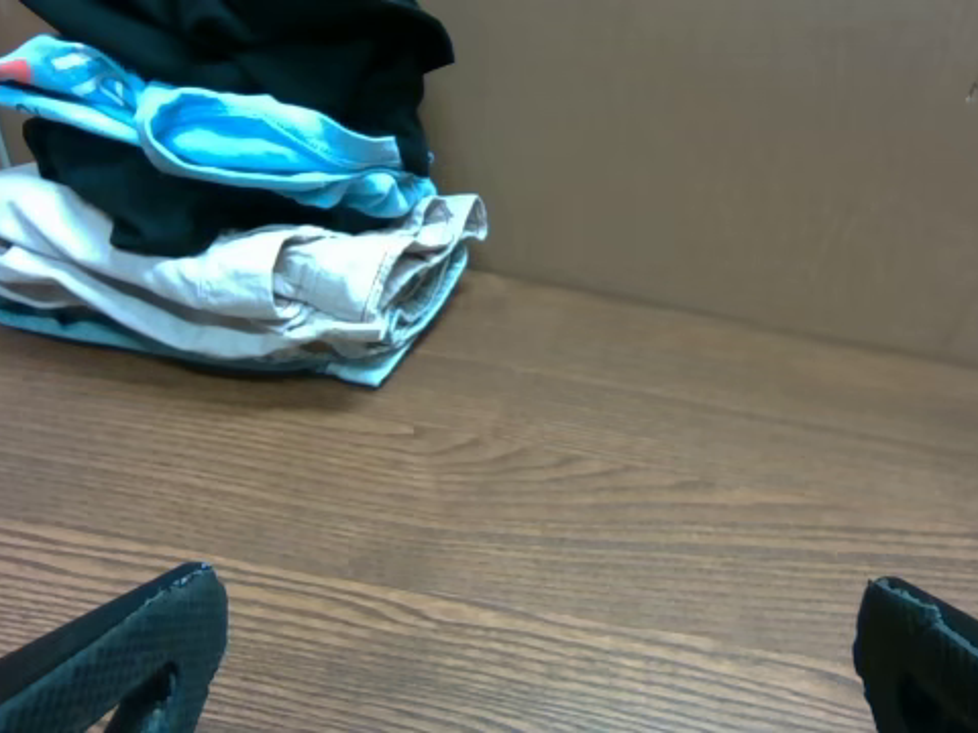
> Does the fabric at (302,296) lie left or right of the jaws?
Should be left.
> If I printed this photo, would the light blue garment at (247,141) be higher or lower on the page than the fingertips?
The light blue garment at (247,141) is higher in the photo.
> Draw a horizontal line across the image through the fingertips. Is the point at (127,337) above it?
Yes.
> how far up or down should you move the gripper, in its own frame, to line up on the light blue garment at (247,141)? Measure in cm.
Move the gripper 2.7 centimeters up.
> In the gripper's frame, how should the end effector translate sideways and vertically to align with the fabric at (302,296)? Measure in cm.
Move the gripper 13.4 centimeters left and 5.3 centimeters down.
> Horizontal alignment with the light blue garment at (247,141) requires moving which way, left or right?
left
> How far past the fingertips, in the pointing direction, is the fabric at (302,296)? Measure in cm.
27.3 centimeters or so.
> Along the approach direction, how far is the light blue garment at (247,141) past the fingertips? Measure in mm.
289 millimeters ahead.
